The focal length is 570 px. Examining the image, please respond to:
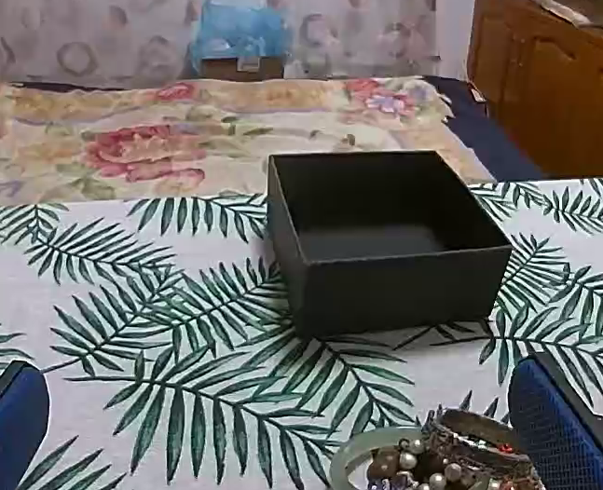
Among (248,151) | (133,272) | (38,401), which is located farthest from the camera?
(248,151)

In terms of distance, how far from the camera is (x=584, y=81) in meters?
1.619

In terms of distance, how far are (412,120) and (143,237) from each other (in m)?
1.132

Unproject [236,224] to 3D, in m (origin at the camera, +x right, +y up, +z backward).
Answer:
(-0.049, 0.016, -0.428)

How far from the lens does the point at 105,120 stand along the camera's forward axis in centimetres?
129.9

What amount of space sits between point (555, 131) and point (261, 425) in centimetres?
182.3

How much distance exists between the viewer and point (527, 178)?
1.185m

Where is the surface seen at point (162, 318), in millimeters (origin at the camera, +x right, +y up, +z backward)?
(-84, -45, -340)

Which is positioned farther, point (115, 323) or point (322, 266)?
point (115, 323)

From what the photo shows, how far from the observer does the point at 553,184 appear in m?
0.515

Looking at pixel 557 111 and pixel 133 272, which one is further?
pixel 557 111

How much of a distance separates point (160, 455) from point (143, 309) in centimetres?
11.0

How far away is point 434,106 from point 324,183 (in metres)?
1.159

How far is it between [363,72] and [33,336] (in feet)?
6.847

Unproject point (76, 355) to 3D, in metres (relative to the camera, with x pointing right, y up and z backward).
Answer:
(-0.127, -0.065, -0.306)

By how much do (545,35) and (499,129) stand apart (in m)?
0.665

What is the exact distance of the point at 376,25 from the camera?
2.140 meters

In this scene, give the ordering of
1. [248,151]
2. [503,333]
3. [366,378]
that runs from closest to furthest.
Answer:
[366,378]
[503,333]
[248,151]

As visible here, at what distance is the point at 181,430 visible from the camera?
272 millimetres

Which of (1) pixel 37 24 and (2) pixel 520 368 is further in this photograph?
(1) pixel 37 24

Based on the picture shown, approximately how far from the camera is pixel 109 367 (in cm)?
30.2

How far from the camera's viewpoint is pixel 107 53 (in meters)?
2.009

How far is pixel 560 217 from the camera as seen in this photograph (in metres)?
0.467
